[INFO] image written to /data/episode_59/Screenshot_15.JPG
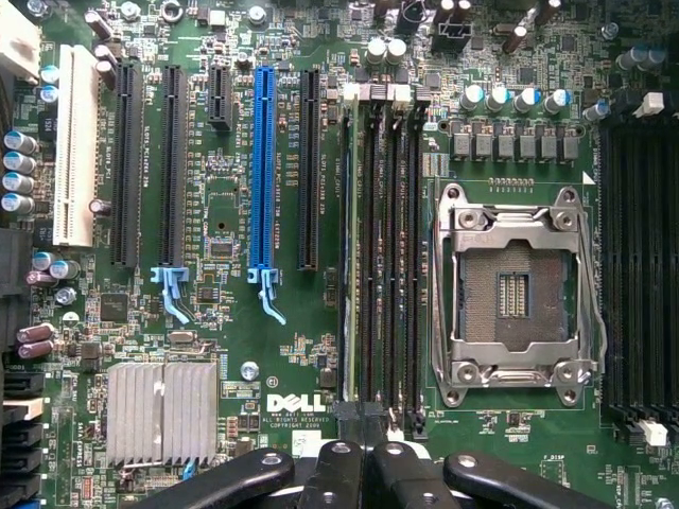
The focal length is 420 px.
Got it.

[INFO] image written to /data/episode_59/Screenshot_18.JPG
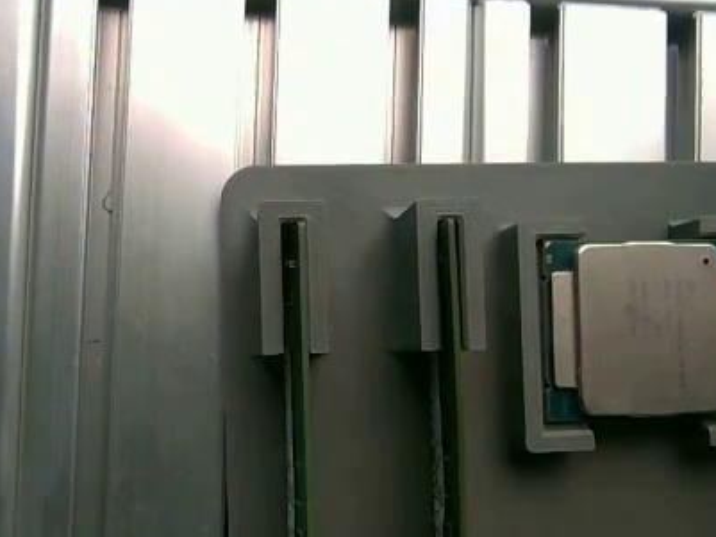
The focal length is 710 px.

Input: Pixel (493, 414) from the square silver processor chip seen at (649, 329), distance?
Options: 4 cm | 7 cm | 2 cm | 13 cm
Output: 4 cm
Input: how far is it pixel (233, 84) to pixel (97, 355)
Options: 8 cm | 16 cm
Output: 8 cm
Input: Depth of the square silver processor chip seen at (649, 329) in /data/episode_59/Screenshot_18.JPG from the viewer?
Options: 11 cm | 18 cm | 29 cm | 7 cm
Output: 18 cm
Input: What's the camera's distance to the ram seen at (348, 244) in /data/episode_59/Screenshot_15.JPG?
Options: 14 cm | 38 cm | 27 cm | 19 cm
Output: 19 cm
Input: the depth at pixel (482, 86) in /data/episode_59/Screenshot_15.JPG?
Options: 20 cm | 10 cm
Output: 20 cm
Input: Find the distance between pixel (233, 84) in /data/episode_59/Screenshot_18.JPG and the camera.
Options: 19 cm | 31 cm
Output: 19 cm
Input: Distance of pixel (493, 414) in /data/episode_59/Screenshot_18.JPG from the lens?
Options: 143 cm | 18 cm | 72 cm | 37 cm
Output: 18 cm
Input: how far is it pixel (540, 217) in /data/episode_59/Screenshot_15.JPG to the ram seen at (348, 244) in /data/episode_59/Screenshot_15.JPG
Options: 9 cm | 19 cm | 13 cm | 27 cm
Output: 9 cm
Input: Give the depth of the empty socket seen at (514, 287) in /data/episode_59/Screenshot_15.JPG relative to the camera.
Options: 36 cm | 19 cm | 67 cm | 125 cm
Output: 19 cm
